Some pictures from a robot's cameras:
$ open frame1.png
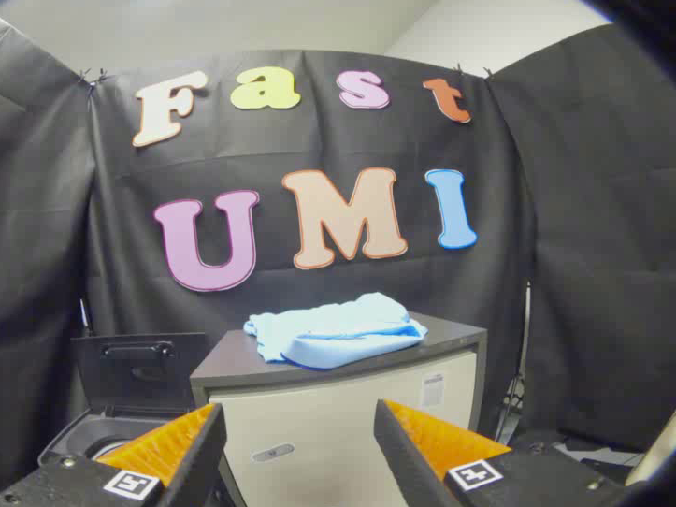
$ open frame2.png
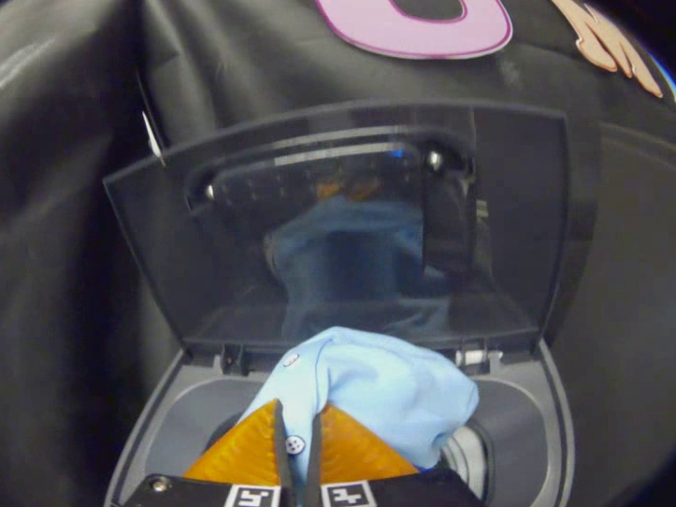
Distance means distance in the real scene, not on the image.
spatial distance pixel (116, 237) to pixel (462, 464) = 44.9 cm
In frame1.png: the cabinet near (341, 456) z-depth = 30.6 cm
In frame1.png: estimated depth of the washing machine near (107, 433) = 38.5 cm
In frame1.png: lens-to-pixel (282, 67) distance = 89.6 cm
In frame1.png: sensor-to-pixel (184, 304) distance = 76.0 cm
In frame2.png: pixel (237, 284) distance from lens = 23.5 cm
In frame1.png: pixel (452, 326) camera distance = 41.7 cm
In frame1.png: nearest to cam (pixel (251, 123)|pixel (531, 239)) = pixel (251, 123)
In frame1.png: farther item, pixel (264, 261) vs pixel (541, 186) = pixel (541, 186)
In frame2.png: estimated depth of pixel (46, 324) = 18.4 cm
